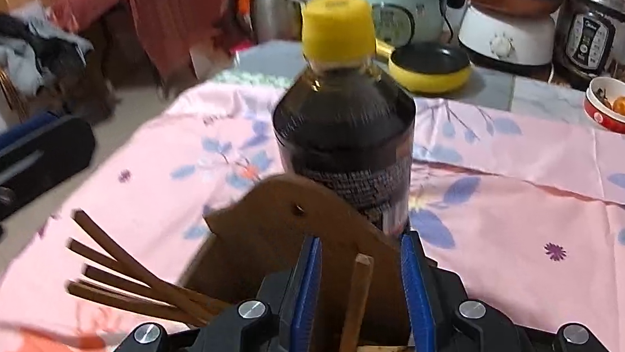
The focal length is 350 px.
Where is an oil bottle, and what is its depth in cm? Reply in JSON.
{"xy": [342, 124], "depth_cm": 15.9}
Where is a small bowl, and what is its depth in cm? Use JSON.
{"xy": [612, 121], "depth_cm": 44.6}
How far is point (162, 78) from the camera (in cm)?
169.9
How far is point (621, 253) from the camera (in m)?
0.304
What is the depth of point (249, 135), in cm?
51.8
